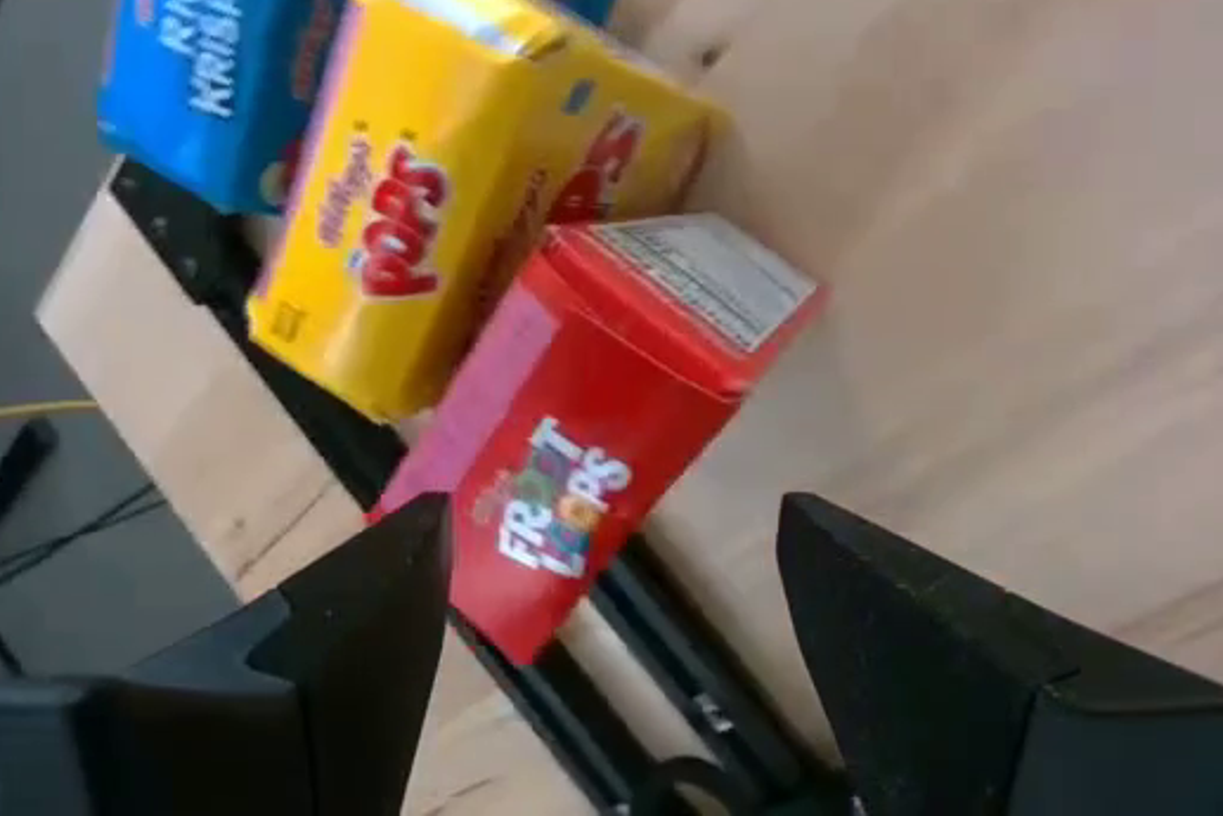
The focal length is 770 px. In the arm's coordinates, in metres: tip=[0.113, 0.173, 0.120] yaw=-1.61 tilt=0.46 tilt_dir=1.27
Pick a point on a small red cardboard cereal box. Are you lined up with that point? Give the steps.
Small red cardboard cereal box: pixel (585, 450)
Going straight down, the gripper lands at: (662, 497)
Offset right in the picture ≈ -0.013 m
Offset up in the picture ≈ 0.006 m
Picture right, in the arm's axes = (cos(yaw), sin(yaw)) = (cos(-1.61), sin(-1.61)) = (-0.039, -0.999)
Picture up, in the arm's axes = (-sin(yaw), cos(yaw)) = (0.999, -0.039)
Move = offset right × picture right + offset up × picture up = -0.013 × (-0.039, -0.999) + 0.006 × (0.999, -0.039) = (0.007, 0.013) m
New position = tip + move = (0.113, 0.173) + (0.007, 0.013) = (0.120, 0.186) m
Distance to move = √(0.007² + 0.013²) = 0.015 m
Lined up (within 0.02 m)? 0.015 < 0.02, so yes
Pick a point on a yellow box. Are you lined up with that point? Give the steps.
Yellow box: pixel (415, 202)
Going straight down, the gripper lands at: (662, 497)
Offset right in the picture ≈ -0.041 m
Offset up in the picture ≈ 0.046 m
Picture right, in the arm's axes = (cos(yaw), sin(yaw)) = (cos(-1.61), sin(-1.61)) = (-0.039, -0.999)
Picture up, in the arm's axes = (-sin(yaw), cos(yaw)) = (0.999, -0.039)
Move = offset right × picture right + offset up × picture up = -0.041 × (-0.039, -0.999) + 0.046 × (0.999, -0.039) = (0.048, 0.039) m
New position = tip + move = (0.113, 0.173) + (0.048, 0.039) = (0.161, 0.212) m
Distance to move = √(0.048² + 0.039²) = 0.062 m
Lined up (within 0.02 m)? 0.062 ≥ 0.02, so no
